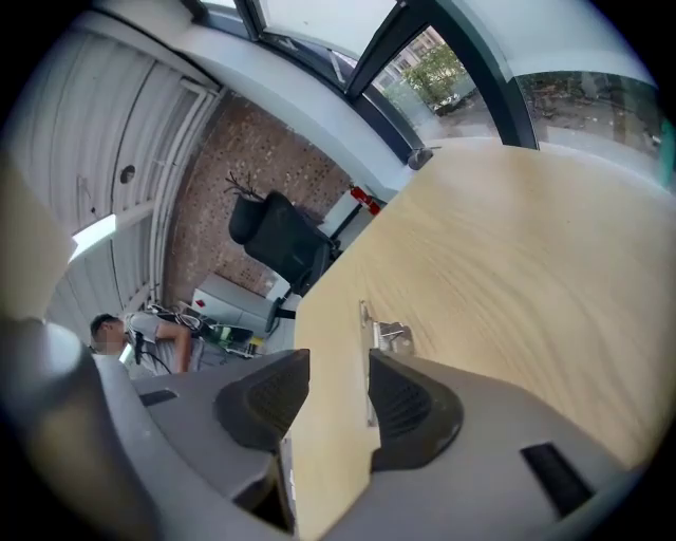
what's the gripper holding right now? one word Nothing
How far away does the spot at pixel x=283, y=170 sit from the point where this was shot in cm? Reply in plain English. About 192.2 centimetres.
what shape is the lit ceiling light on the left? It's a long, straight-sided strip, roughly rectangular.
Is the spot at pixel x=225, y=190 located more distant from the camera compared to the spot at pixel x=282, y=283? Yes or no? no
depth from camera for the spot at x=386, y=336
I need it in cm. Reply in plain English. 18.4 centimetres, roughly.
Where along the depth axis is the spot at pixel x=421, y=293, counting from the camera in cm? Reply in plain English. Somewhere near 19.0 centimetres.
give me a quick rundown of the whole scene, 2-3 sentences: A gripper with two dark fingers is over a light wood-grain tabletop next to dark-framed windows, with a small metallic item on the table just past the fingertips. A black office chair stands by the table, with a brick wall behind it. A person in a light top is off to the left, near some equipment, and there's greenery outside the window.
